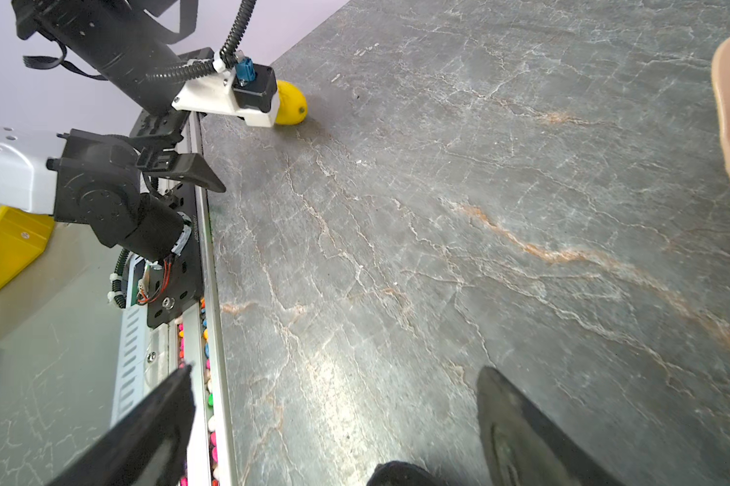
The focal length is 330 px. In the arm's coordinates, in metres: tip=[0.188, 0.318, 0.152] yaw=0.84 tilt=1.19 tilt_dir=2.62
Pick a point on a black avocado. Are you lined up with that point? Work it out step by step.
Black avocado: at (402, 481)
Where the gripper would land if lowered straight down: (441, 430)
Offset right in the picture ≈ -0.015 m
Offset up in the picture ≈ -0.021 m
Picture right, in the arm's axes = (cos(yaw), sin(yaw)) = (cos(0.84), sin(0.84)) = (0.667, 0.745)
Picture up, in the arm's axes = (-sin(yaw), cos(yaw)) = (-0.745, 0.667)
Move = offset right · picture right + offset up · picture up = -0.015 · (0.667, 0.745) + (-0.021) · (-0.745, 0.667) = (0.006, -0.025) m
Target = tip + move = (0.188, 0.318) + (0.006, -0.025) = (0.194, 0.293) m
Length of the move = √(0.006² + (-0.025)²) = 0.026 m
Lined up (within 0.02 m)? 0.026 ≥ 0.02, so no
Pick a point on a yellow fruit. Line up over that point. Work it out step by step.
Yellow fruit: at (291, 103)
Where the gripper would land if lowered straight down: (441, 430)
Offset right in the picture ≈ -0.109 m
Offset up in the picture ≈ 0.318 m
Picture right, in the arm's axes = (cos(yaw), sin(yaw)) = (cos(0.84), sin(0.84)) = (0.667, 0.745)
Picture up, in the arm's axes = (-sin(yaw), cos(yaw)) = (-0.745, 0.667)
Move = offset right · picture right + offset up · picture up = -0.109 · (0.667, 0.745) + 0.318 · (-0.745, 0.667) = (-0.310, 0.131) m
Target = tip + move = (0.188, 0.318) + (-0.310, 0.131) = (-0.122, 0.449) m
Length of the move = √((-0.310)² + 0.131²) = 0.337 m
Lined up before the move (within 0.02 m)? 0.337 ≥ 0.02, so no
